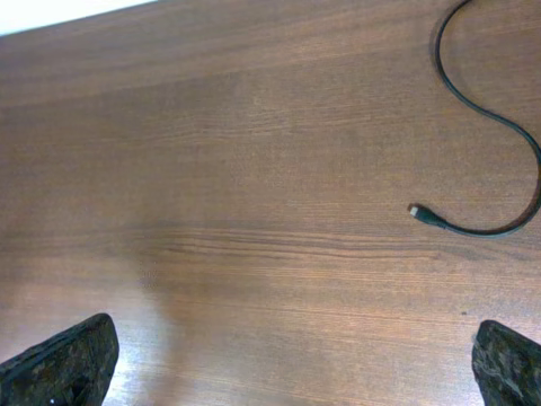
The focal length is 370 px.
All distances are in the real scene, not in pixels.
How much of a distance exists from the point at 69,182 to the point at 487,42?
0.669 meters

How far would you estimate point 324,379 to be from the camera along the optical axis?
455mm

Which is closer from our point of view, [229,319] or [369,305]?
[369,305]

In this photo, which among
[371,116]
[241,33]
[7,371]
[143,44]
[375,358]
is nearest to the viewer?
[7,371]

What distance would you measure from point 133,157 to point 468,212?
49.9cm

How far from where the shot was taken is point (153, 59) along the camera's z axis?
618 mm

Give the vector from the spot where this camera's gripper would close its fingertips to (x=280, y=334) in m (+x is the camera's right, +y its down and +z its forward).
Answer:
(0.006, 0.138, 0.388)

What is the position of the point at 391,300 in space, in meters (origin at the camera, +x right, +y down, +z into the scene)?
(0.149, 0.119, 0.438)

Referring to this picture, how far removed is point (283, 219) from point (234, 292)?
122 mm

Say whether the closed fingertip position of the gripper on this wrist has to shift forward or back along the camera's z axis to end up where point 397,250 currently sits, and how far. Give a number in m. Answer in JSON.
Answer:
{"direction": "forward", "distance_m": 0.348}

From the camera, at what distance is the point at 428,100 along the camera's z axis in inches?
17.79

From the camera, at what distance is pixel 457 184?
0.427 m

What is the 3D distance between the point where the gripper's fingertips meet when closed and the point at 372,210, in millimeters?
386

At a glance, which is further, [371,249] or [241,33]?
[241,33]

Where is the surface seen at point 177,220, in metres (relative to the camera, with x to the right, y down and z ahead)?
(-0.138, 0.026, 0.561)

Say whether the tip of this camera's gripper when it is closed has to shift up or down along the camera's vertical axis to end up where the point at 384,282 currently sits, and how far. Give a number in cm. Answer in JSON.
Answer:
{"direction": "down", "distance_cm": 6.4}

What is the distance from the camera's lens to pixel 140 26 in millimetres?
638

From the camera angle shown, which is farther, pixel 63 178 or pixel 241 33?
pixel 63 178

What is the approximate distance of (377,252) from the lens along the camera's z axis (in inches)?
17.76

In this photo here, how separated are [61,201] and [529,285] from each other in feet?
2.302

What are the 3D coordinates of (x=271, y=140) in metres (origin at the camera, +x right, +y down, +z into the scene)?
(0.002, -0.089, 0.523)

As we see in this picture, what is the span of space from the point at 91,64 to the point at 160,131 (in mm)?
204

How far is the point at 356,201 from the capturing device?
0.468 metres

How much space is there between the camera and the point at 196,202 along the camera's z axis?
0.553m

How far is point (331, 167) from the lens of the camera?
0.486 m

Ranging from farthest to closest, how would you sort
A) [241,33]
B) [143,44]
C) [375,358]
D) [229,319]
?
[143,44] > [241,33] > [229,319] > [375,358]

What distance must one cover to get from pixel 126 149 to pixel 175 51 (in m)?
0.177
